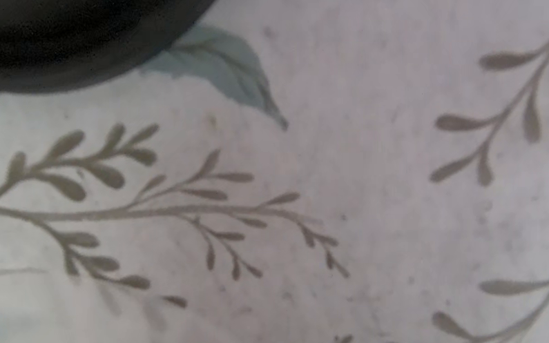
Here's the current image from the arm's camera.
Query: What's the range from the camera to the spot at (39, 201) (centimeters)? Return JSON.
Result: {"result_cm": 8.3}
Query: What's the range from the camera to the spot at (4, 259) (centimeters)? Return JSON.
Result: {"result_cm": 8.4}
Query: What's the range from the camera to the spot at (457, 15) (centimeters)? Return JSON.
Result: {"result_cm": 8.2}
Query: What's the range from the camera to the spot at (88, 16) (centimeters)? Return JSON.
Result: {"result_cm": 7.3}
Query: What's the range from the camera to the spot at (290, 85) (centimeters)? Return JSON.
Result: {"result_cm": 8.3}
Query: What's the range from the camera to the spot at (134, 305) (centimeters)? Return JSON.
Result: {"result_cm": 8.6}
